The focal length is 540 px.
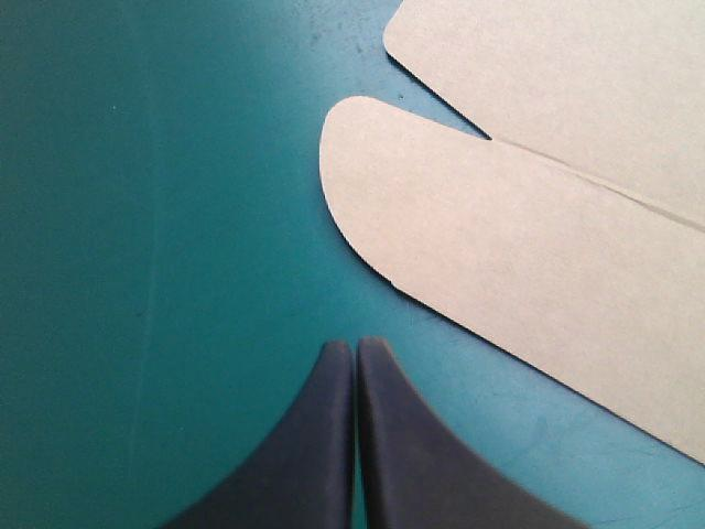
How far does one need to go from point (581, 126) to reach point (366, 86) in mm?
128

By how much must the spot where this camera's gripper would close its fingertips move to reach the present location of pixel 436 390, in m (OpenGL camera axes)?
(0.041, -0.042, -0.142)

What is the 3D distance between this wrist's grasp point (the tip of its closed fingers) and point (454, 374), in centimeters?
15.5

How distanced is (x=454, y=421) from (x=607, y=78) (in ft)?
0.668

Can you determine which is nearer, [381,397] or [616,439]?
[381,397]

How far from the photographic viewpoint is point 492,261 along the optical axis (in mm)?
280

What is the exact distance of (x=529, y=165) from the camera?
29.5 centimetres

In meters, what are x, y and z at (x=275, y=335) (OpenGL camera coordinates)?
(-0.039, -0.053, -0.293)

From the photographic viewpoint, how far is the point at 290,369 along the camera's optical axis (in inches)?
11.15

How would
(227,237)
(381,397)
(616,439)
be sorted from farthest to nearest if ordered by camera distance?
(227,237), (616,439), (381,397)

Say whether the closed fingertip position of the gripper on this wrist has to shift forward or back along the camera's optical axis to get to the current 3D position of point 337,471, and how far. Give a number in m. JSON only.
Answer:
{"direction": "back", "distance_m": 0.049}

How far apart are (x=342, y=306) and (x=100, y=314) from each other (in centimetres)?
14.7

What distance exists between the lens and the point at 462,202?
0.974ft

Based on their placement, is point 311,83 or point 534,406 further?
point 311,83

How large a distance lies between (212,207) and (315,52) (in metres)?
0.125

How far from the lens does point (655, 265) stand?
26.0 centimetres

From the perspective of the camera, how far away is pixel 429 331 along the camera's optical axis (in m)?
0.274

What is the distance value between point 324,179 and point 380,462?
25.9 cm

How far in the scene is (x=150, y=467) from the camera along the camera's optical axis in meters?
0.282

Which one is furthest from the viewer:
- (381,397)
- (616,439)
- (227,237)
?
(227,237)

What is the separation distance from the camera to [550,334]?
259 mm

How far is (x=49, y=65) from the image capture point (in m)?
0.421

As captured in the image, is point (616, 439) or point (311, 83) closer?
point (616, 439)

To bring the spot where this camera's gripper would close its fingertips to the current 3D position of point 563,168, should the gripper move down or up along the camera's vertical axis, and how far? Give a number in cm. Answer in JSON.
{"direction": "up", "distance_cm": 6.8}

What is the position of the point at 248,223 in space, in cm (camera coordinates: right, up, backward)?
(-5.9, 0.9, -32.4)

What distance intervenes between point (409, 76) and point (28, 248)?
0.268 metres

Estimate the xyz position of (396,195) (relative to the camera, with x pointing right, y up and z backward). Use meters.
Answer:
(0.027, 0.024, -0.308)
